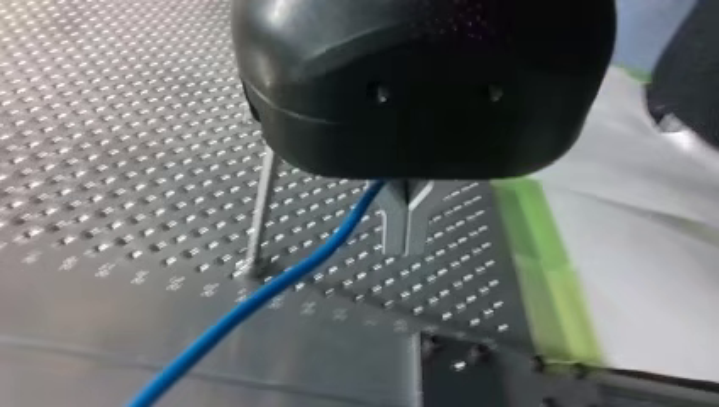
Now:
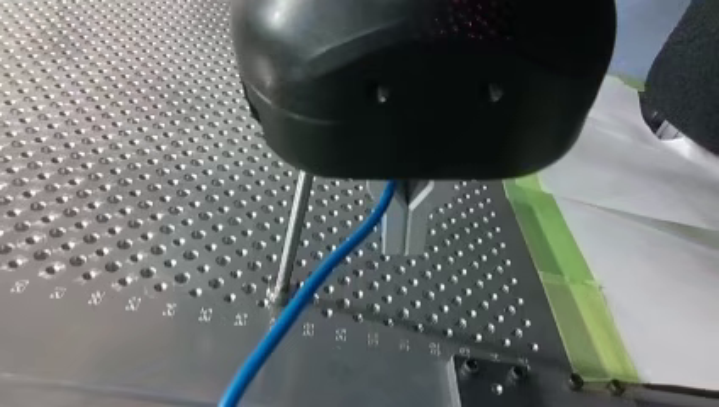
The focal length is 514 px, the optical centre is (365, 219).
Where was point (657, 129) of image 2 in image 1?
[659, 122]
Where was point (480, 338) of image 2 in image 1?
[448, 317]
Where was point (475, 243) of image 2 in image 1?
[454, 225]
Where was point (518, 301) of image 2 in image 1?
[489, 282]
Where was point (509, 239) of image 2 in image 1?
[489, 223]
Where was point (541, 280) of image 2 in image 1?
[516, 264]
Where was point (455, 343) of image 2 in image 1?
[421, 321]
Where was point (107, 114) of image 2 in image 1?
[99, 88]
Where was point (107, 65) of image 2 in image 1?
[104, 41]
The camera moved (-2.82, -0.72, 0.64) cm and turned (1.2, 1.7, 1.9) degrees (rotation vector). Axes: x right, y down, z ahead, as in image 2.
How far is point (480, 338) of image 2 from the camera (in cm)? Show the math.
In image 1: (448, 317)
Lens distortion: small
With the camera's turn undone = (448, 317) rotated by (-1.2, -1.7, -1.9) degrees = (436, 325)
Shift in x = 436 - 480 = -44 px
Pixels from centre = 436 - 365 = 71 px
Depth = (focal length * move right - pixels from centre * move ahead) / shift = (514 * (-2.82) - 71 * 0.64) / (-44) = (-1449.48 - 45.44) / (-44) = -1494.92 / (-44) = 34.0 cm
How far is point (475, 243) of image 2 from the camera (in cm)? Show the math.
In image 1: (454, 225)
Lens distortion: small
With the camera's turn undone = (454, 225) rotated by (-1.2, -1.7, -1.9) degrees = (439, 233)
Shift in x = 439 - 475 = -36 px
Pixels from centre = 439 - 365 = 74 px
Depth = (focal length * move right - pixels from centre * move ahead) / shift = (514 * (-2.82) - 74 * 0.64) / (-36) = (-1449.48 - 47.36) / (-36) = -1496.84 / (-36) = 41.6 cm
